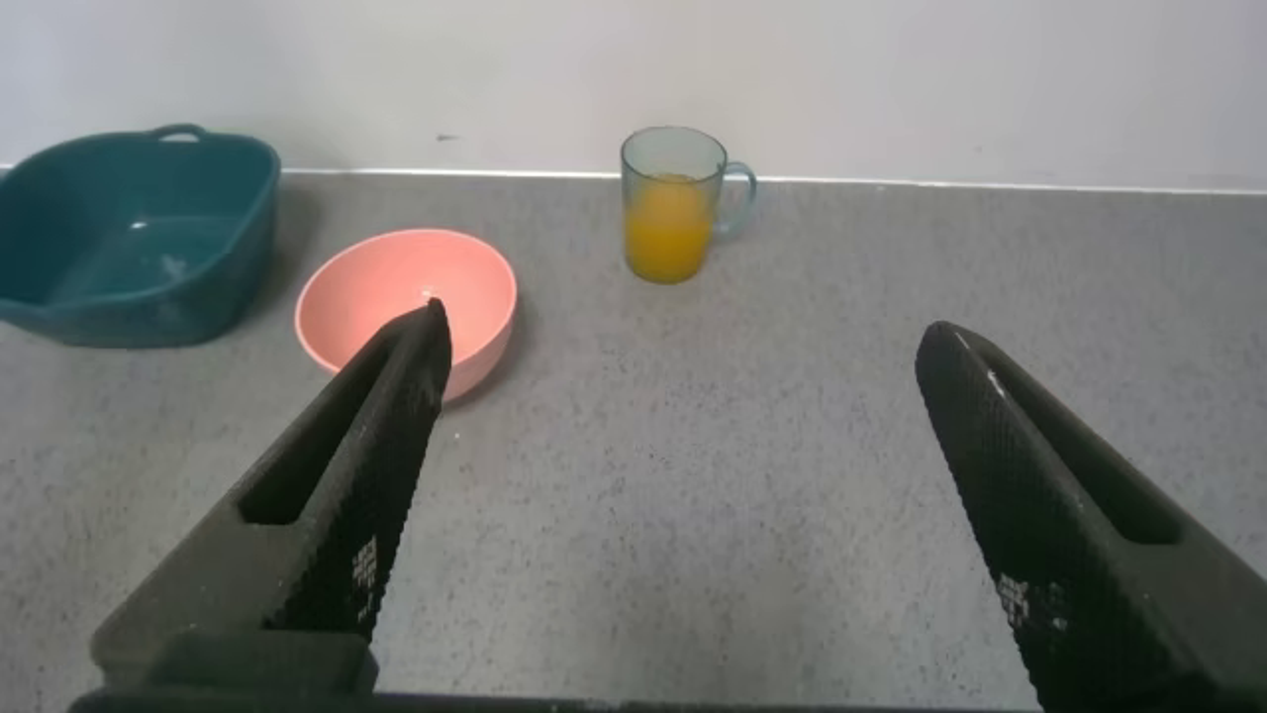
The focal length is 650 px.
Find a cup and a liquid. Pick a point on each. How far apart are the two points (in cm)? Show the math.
Cup: at (676, 246), depth: about 53.1 cm
Liquid: at (670, 206), depth: about 49.7 cm
Difference in the image plane: about 2.6 cm
Depth difference = 53.1 - 49.7 = 3.4 cm
Straight-line distance = sqrt(difference in the image plane^2 + depth difference^2) = sqrt(2.6^2 + 3.4^2) = 4.3 cm
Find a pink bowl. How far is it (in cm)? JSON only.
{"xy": [410, 266], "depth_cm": 49.9}
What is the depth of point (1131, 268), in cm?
60.1
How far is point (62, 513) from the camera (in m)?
0.406
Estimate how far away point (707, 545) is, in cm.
40.5
